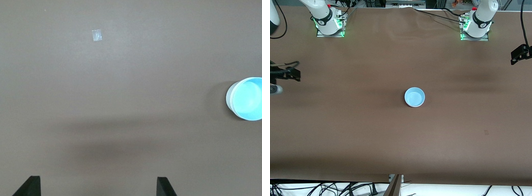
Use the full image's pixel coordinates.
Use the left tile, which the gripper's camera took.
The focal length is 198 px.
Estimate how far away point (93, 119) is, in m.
0.58
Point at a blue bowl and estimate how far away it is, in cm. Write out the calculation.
Location: (253, 98)
Edges: (249, 78), (249, 120)
Size in pixels = 120 − 78 = 42 px
Actual size ≈ 11.5 cm
Distance from the camera = focal length × actual size ÷ size in pixels = 198 × 11.5 ÷ 42 = 54.2 cm
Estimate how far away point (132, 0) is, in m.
0.53
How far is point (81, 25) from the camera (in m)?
0.55
